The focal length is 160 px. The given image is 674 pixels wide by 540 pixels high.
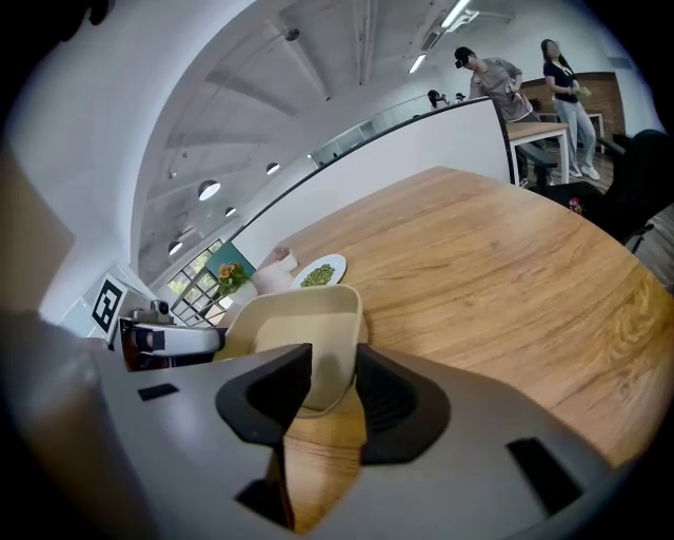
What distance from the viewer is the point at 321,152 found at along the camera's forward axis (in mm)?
5332

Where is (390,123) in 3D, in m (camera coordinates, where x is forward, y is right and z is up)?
(4.397, 1.878, 5.070)

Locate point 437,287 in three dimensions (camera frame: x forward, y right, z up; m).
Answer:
(0.191, 0.133, -0.029)

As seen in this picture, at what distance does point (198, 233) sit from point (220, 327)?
641.2 centimetres

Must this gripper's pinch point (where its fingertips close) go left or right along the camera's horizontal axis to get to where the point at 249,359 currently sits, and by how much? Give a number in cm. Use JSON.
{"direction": "left", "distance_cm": 3.8}

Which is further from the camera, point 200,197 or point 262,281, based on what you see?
point 200,197

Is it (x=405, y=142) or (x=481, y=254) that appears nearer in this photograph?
(x=481, y=254)

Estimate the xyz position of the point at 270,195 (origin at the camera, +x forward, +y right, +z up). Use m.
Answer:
(5.722, -2.676, 2.783)

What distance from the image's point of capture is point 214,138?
2.608 metres

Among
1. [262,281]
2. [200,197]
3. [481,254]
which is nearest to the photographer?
[481,254]

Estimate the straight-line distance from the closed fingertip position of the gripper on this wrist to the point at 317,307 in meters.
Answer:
0.055

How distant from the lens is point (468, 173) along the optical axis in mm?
399

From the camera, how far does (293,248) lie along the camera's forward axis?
702mm

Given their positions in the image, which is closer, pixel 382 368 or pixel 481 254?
pixel 382 368

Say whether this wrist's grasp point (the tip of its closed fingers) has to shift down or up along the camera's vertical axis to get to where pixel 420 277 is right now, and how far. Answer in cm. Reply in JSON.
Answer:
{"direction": "up", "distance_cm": 3.5}

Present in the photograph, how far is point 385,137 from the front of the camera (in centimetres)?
59.3

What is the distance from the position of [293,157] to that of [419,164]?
5916 millimetres

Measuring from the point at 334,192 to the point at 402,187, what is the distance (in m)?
0.347

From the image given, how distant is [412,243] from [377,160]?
58.7cm

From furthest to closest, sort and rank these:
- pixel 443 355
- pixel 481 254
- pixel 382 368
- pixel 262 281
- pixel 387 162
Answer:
pixel 387 162 → pixel 262 281 → pixel 481 254 → pixel 443 355 → pixel 382 368

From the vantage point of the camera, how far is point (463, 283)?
0.563 feet

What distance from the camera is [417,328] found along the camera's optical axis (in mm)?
165

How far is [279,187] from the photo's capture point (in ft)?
18.227

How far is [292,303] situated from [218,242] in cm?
740.2

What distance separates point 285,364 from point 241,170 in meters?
6.423

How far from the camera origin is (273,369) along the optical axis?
0.063 meters

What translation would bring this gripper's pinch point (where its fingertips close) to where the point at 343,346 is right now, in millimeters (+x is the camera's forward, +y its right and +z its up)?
(28, 13, -20)
